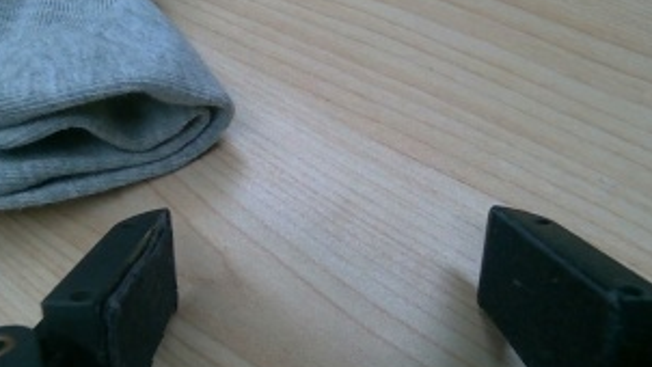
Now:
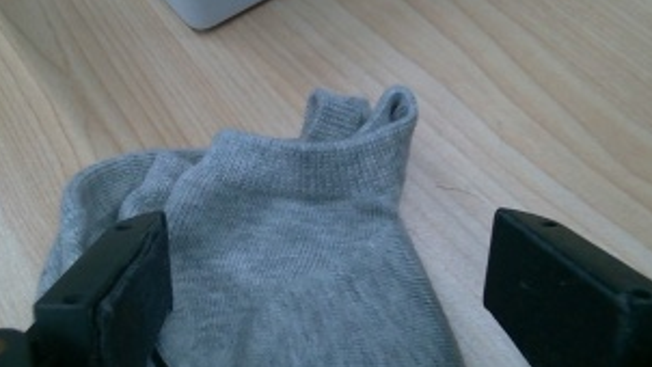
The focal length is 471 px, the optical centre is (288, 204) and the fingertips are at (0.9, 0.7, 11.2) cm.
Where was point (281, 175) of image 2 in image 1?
out of view
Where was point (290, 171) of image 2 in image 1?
out of view
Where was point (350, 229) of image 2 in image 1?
[98, 4]
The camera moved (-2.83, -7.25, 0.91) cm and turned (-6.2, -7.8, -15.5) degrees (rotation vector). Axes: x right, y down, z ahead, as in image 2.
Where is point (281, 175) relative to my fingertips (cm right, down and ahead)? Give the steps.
In image 1: out of view, so can't triangulate
Estimated depth ≈ 10.6 cm
Right of the camera = (x - centre x) · depth / focal length = (281 - 288) · 10.6 / 471 = -0.2 cm
Down from the camera = (y - centre y) · depth / focal length = (175 - 204) · 10.6 / 471 = -0.7 cm
From the fingertips = (right, down, depth) - fingertips = (-0.2, -0.7, 10.6) - (0.9, 0.7, 11.2) = (-1.1, -1.4, -0.6) cm
Between the fingers? maybe
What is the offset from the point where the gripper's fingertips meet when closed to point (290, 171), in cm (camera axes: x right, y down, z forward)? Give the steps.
In image 1: out of view, so can't triangulate
Estimated depth ≈ 10.6 cm
Right of the camera = (x - centre x) · depth / focal length = (290 - 288) · 10.6 / 471 = 0.0 cm
Down from the camera = (y - centre y) · depth / focal length = (171 - 204) · 10.6 / 471 = -0.7 cm
From the fingertips = (right, down, depth) - fingertips = (0.0, -0.7, 10.6) - (0.9, 0.7, 11.2) = (-0.9, -1.4, -0.6) cm
Between the fingers? maybe
